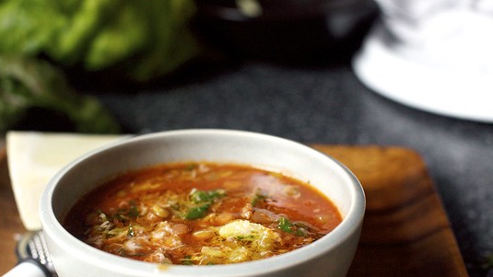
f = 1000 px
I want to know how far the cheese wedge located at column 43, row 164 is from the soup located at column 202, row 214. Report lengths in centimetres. Just about 13.9 centimetres.
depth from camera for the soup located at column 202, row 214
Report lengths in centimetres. It's 46.0 centimetres away.
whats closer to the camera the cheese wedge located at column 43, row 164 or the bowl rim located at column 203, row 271 The bowl rim.
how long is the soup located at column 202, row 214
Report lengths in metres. I make the soup located at column 202, row 214 about 0.126 metres.
